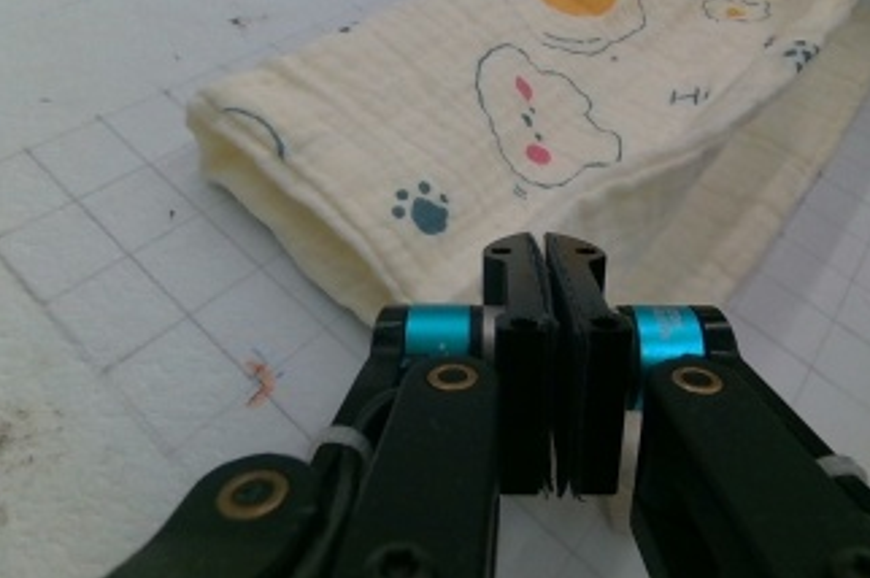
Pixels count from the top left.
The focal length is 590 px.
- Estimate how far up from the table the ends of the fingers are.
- Roughly 3.2 cm
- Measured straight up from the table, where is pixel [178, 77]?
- Roughly 0.0 cm
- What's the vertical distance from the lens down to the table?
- Roughly 12.3 cm
